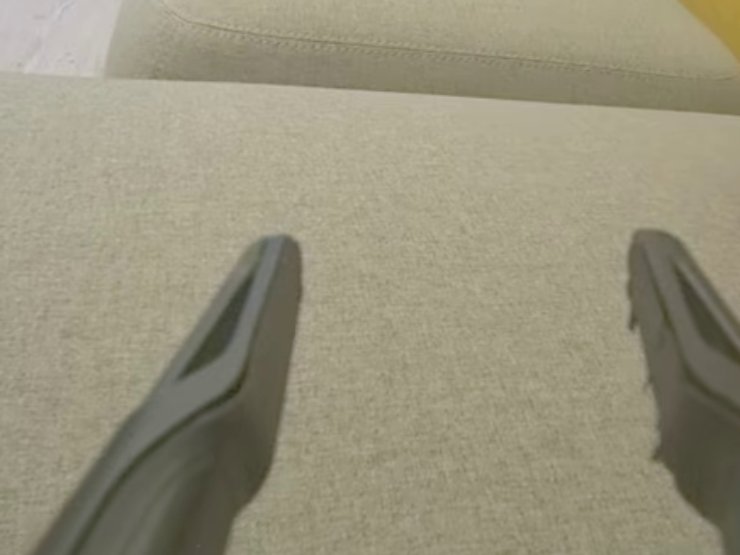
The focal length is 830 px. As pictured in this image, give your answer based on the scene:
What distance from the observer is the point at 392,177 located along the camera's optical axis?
1.241 ft

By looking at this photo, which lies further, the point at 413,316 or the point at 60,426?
the point at 413,316

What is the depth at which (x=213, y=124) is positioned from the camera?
409 millimetres

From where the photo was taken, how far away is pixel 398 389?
0.895 ft

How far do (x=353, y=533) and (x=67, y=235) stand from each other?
6.32 inches

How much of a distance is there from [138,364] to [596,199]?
22.1 cm

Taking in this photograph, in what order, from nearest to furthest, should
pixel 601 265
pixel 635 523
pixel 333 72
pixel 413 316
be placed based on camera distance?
pixel 635 523 → pixel 413 316 → pixel 601 265 → pixel 333 72

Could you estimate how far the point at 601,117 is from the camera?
1.569 feet

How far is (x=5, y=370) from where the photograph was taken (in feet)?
0.862

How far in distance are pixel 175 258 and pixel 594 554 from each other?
0.175m

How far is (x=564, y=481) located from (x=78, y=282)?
17.4 centimetres

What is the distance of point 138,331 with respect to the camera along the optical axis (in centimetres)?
28.0

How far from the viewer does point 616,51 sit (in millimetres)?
682

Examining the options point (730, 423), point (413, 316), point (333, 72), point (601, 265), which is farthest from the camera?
point (333, 72)

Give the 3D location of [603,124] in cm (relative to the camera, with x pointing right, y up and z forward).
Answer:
(13.7, 8.9, 46.8)

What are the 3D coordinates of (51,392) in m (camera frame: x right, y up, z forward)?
(-0.092, -0.033, 0.258)

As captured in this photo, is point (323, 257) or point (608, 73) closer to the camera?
point (323, 257)

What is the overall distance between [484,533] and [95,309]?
14.5cm

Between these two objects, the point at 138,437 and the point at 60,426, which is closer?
the point at 138,437

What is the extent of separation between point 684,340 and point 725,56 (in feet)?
2.508

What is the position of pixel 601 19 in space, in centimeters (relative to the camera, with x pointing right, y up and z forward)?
(20.7, 23.0, 70.6)

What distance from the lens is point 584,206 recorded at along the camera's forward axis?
376mm

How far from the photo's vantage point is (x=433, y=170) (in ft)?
1.276
